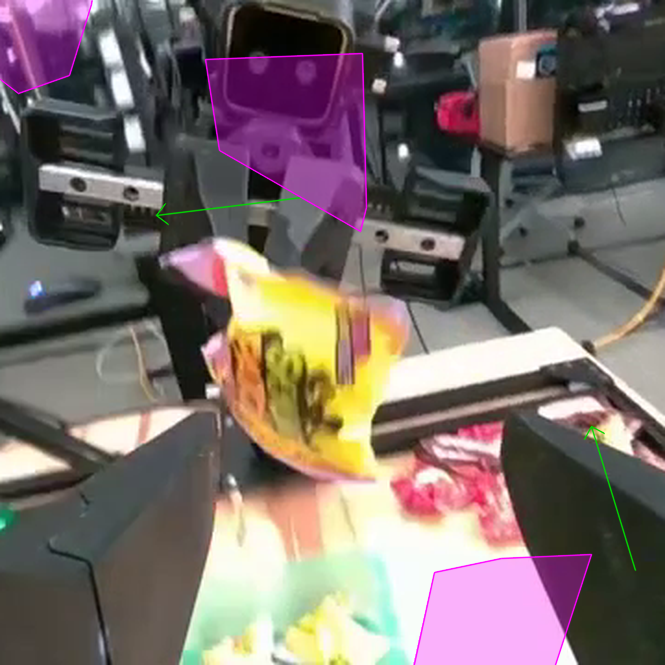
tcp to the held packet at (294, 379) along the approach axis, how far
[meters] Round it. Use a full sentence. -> Only counting the approach direction, the held packet at (294, 379) is forward of the fingertip plane by 0.03 m.
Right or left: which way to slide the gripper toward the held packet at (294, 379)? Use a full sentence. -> Compared with the jaws, the held packet at (294, 379) is off to the left.
